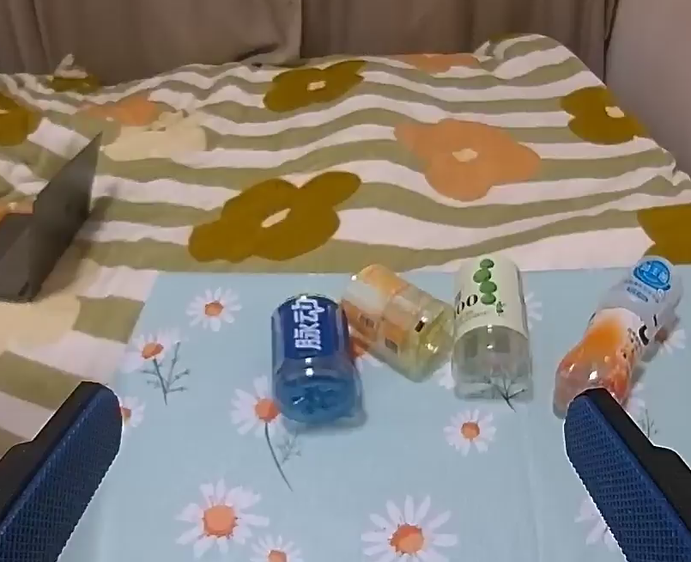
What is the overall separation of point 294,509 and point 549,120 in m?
1.04

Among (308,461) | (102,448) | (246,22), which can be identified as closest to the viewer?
(102,448)

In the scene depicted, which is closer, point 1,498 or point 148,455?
point 1,498

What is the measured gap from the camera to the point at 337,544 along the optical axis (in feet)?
1.09

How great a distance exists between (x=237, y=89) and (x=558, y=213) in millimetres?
890

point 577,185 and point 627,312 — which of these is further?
point 577,185

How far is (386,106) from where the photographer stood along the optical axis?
1.11 m

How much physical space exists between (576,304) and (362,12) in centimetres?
129.3

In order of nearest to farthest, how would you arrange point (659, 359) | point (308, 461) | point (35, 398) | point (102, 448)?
point (102, 448)
point (308, 461)
point (659, 359)
point (35, 398)

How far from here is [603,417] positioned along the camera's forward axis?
9.8 cm

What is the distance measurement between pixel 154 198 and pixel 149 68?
2.576 feet

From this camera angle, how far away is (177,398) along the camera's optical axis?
42.8 cm

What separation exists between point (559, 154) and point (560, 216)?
0.26m

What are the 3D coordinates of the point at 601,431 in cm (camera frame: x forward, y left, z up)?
(9.6, -5.2, -3.2)

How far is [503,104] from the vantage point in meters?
1.18

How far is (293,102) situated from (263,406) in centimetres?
98.5

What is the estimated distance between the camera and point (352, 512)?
351 mm

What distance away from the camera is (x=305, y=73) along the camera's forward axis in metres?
1.35

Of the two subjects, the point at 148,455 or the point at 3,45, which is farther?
the point at 3,45

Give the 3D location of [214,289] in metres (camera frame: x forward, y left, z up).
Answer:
(0.524, 0.132, -0.009)

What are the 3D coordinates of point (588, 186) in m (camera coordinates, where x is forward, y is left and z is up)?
(0.902, -0.453, 0.170)

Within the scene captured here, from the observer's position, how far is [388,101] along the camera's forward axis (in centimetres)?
112.4

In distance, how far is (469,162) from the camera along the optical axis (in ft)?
3.28
